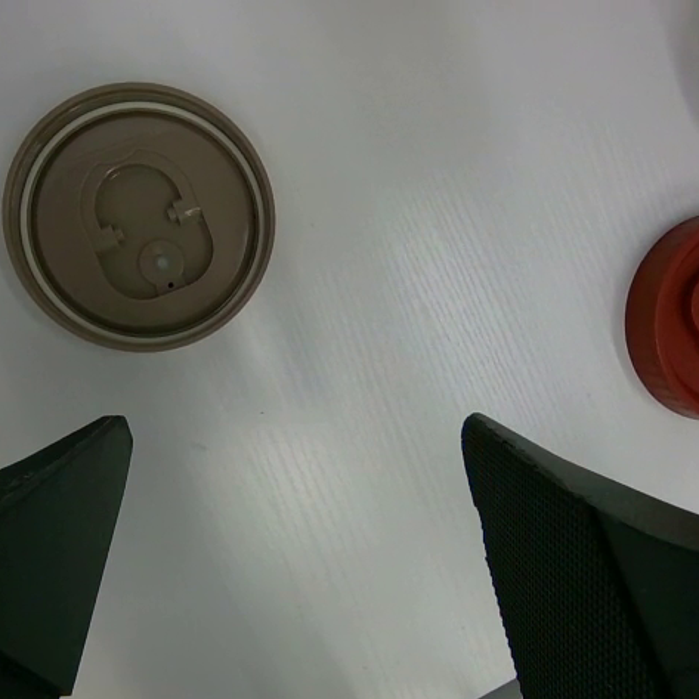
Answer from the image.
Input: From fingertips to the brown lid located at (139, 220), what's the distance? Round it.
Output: 15 centimeters
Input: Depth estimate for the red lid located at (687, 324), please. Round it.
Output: 30 centimeters
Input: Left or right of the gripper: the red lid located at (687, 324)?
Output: right
